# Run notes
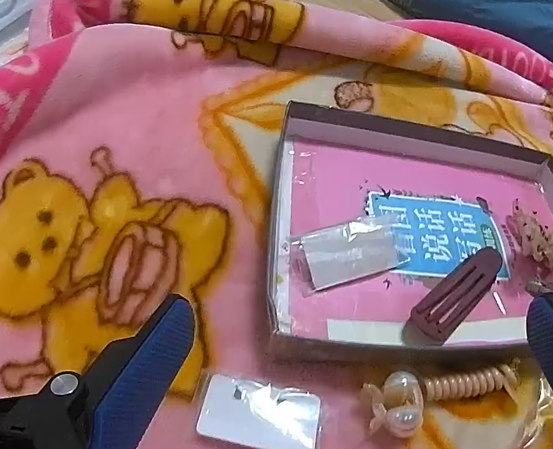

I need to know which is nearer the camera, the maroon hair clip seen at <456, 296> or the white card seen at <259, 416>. the white card
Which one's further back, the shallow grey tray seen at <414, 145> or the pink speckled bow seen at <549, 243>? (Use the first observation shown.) the shallow grey tray
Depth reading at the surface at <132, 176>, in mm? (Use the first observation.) around 331 mm
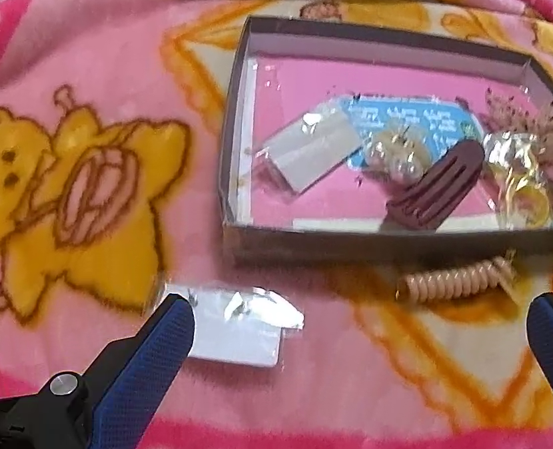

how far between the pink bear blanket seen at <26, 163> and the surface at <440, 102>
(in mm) around 348 mm
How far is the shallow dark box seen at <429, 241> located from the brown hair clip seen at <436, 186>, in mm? around 65 mm
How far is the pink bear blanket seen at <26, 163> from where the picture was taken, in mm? around 266 mm
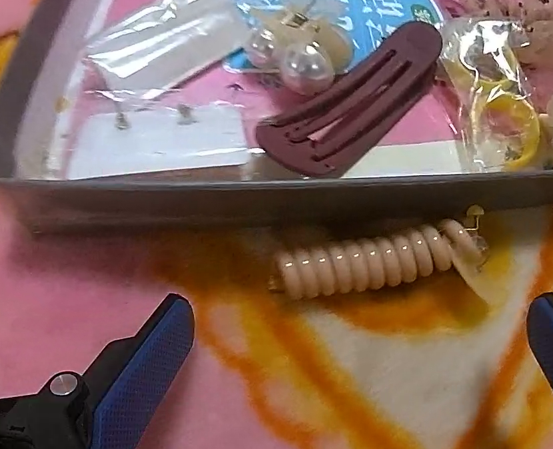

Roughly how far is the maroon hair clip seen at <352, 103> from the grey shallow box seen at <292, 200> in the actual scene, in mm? around 61 mm
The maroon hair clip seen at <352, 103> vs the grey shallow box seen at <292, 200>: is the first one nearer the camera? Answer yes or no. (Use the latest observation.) no
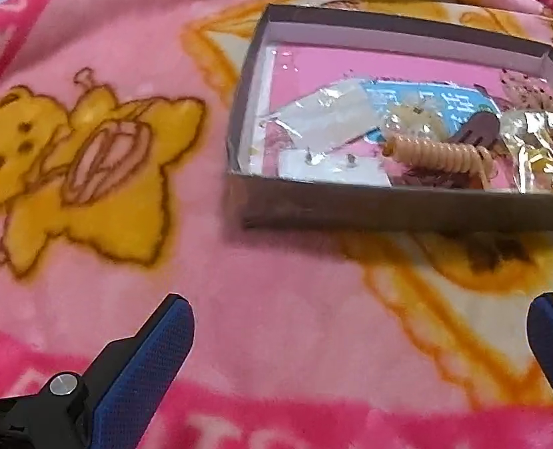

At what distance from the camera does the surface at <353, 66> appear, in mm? around 334 mm
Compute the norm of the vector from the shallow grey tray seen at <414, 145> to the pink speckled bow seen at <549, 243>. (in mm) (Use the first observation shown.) around 166 mm
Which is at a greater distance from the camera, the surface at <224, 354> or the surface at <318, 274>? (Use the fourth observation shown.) the surface at <318, 274>
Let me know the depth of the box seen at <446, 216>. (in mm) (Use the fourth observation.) around 207 mm
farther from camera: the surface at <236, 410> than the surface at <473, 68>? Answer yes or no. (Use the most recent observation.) no
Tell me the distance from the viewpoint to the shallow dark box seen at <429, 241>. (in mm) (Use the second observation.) around 211 mm
